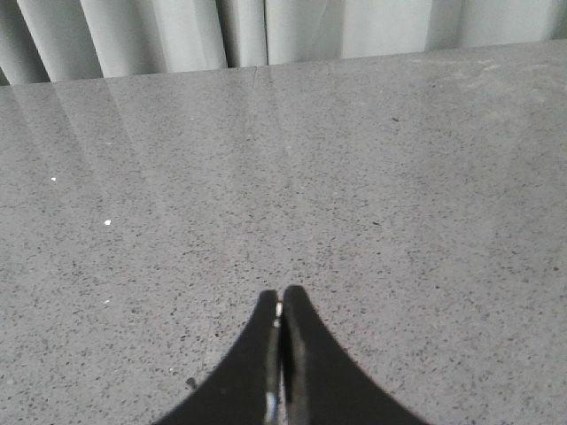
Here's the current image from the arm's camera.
the surface at 148,151 z distance from camera: 47cm
the surface at 241,189 depth estimate: 41cm
the surface at 539,116 z distance from camera: 46cm
measured distance the surface at 163,302 to the surface at 241,189: 14cm
the surface at 475,98 distance from lens: 50cm
nearest pick (the surface at 163,302, the surface at 283,30): The surface at 163,302
distance camera to the surface at 196,251: 35cm
